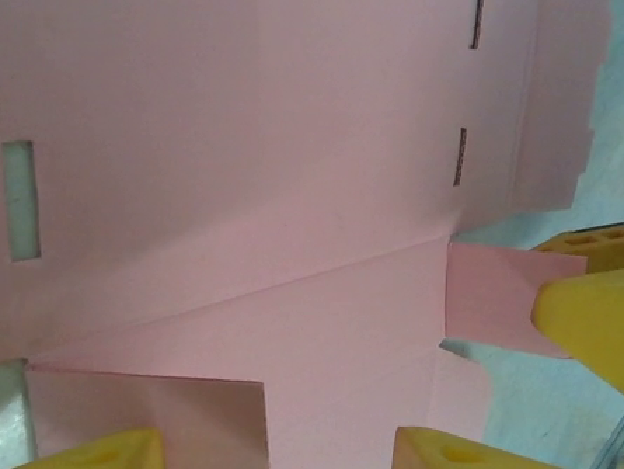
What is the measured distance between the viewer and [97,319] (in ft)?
0.339

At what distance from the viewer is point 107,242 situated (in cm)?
10.2

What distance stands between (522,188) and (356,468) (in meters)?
0.130

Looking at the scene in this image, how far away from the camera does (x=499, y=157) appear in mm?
219

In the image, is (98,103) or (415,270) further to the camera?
(415,270)

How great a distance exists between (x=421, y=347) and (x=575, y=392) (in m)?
0.236

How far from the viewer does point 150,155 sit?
0.105 m

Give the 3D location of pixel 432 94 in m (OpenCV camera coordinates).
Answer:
(0.037, -0.043, 0.175)

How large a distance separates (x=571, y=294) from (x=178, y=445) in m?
0.121

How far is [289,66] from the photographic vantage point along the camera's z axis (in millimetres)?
128

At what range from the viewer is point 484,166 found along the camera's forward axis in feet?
0.692

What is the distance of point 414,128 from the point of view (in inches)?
6.74

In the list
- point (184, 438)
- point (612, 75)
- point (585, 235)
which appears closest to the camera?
point (184, 438)

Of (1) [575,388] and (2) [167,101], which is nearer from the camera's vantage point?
(2) [167,101]

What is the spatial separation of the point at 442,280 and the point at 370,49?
9.2 cm

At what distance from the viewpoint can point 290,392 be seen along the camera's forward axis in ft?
0.500

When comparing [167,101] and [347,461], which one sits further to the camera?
[347,461]

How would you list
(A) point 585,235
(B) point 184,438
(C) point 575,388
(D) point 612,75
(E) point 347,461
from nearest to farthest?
(B) point 184,438, (E) point 347,461, (A) point 585,235, (D) point 612,75, (C) point 575,388

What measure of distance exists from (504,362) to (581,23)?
6.04 inches

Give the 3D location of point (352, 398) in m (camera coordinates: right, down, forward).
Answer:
(0.013, 0.052, 0.176)

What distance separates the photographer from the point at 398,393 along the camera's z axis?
0.198m

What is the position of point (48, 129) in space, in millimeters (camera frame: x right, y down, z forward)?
(-44, -18, 90)

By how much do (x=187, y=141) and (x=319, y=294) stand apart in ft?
0.202
